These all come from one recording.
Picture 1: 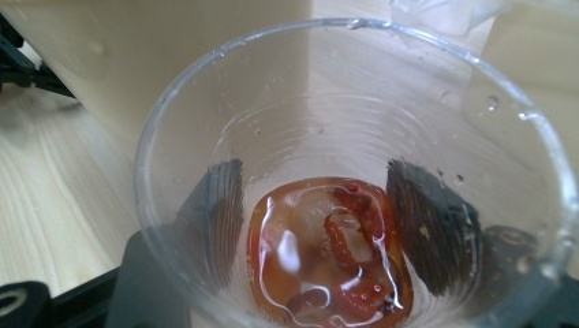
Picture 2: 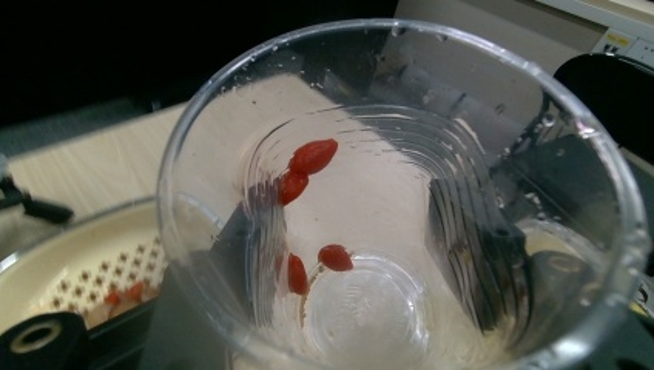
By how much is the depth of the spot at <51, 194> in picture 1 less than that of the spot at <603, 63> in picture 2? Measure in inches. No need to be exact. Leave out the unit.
20

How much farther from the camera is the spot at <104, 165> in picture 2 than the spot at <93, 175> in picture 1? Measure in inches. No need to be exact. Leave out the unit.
9

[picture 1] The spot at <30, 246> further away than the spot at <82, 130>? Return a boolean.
false

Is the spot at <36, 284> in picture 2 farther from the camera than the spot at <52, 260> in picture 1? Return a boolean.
true

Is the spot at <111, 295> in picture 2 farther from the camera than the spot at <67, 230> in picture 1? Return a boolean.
true

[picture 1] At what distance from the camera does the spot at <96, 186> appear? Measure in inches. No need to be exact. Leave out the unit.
8

